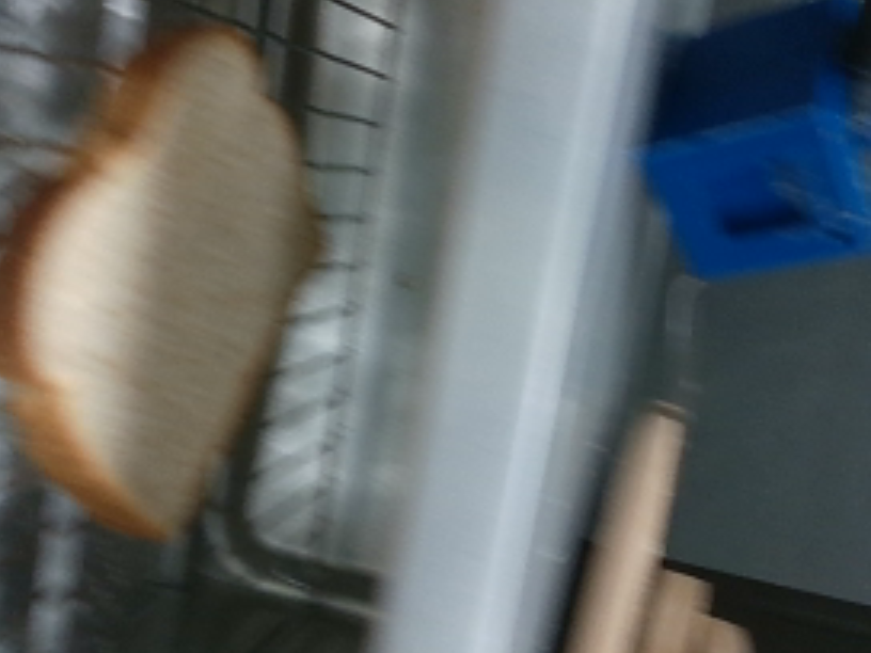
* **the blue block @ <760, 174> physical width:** 43 mm
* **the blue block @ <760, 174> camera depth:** 206 mm
